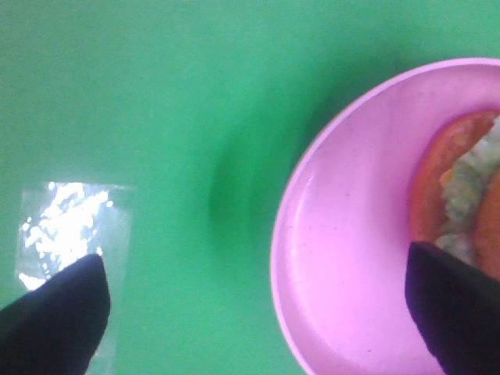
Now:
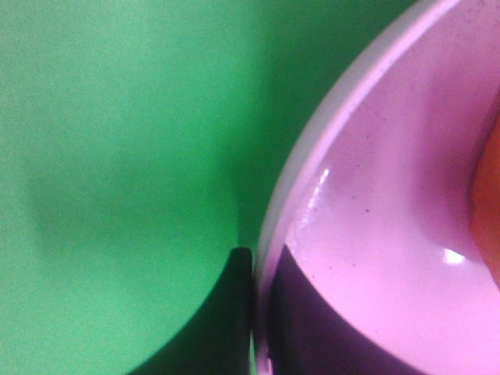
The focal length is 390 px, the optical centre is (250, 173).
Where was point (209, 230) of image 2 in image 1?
[267, 202]
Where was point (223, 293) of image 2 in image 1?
on the gripper
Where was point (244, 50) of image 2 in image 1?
[300, 109]
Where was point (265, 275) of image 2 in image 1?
on the gripper
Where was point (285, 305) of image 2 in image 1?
on the gripper
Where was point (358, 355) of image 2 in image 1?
on the gripper
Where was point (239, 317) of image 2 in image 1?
on the gripper
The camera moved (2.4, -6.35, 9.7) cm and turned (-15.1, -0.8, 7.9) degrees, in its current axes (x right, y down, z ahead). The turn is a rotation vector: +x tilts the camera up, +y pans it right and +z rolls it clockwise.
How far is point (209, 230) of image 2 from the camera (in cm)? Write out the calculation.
Match in image 1: (267, 202)
Lens distortion: small
Without the rotation = (267, 202) rotated by (15.1, 0.8, -7.9) degrees = (269, 96)
Shift in y = 96 - 230 = -134 px
Pixels from centre = 96 - 173 = -77 px
Depth = (focal length * move down - pixels from centre * move ahead) / shift = (390 * (-6.35) - (-77) * 9.7) / (-134) = (-2476.5 - (-746.9)) / (-134) = -1729.6 / (-134) = 12.9 cm
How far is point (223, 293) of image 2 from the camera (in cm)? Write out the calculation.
Match in image 1: it moves with the camera, so can't triangulate
Estimated depth ≈ 8.7 cm
